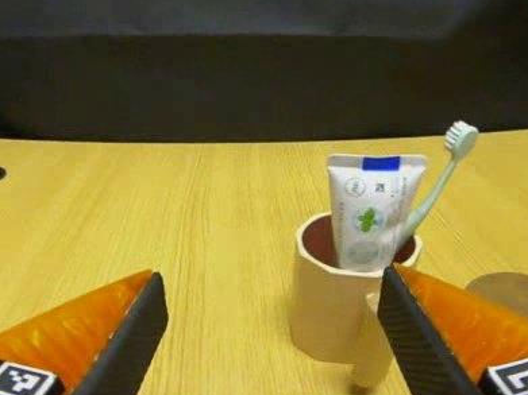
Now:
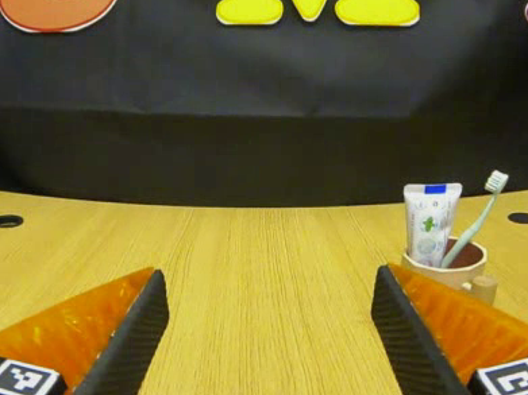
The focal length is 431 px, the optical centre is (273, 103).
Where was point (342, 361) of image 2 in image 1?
hidden
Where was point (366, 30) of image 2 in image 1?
out of view
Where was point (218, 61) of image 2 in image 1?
out of view
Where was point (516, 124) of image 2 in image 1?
out of view
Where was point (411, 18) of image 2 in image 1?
out of view
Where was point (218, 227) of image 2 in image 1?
[234, 167]
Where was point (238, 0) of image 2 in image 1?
out of view
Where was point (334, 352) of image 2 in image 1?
hidden
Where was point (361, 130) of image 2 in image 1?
[391, 55]
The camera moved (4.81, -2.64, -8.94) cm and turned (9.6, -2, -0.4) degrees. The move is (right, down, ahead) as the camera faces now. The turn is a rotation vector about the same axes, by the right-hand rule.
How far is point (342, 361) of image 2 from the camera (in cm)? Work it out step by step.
In image 1: hidden, so can't triangulate
Estimated depth: about 29.2 cm
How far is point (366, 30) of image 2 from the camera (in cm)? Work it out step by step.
In image 1: out of view, so can't triangulate
Estimated depth: about 67.1 cm
